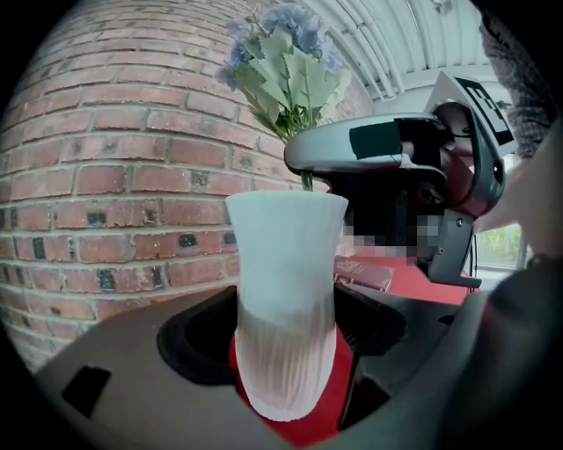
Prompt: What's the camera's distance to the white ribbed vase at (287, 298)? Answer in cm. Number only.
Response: 7.4

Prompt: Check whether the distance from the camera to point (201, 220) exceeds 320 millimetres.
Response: No.

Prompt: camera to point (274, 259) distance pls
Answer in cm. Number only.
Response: 7.5

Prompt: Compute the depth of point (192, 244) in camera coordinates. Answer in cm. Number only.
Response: 22.0

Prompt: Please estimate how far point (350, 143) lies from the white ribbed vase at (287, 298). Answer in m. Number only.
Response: 0.097

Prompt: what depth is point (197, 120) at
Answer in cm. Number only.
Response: 19.8

